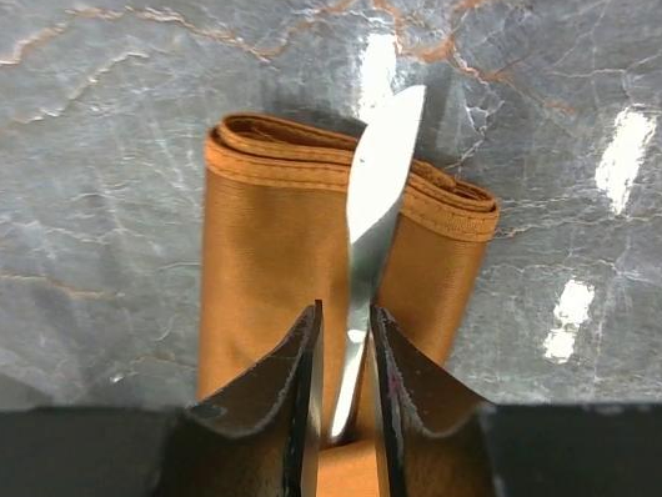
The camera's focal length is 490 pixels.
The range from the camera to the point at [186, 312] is 19.9 cm.
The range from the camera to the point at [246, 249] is 15.0 cm.
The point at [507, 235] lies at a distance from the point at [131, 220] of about 13.7 cm.
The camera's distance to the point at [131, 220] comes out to 18.9 cm.
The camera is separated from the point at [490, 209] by 13.2 cm.
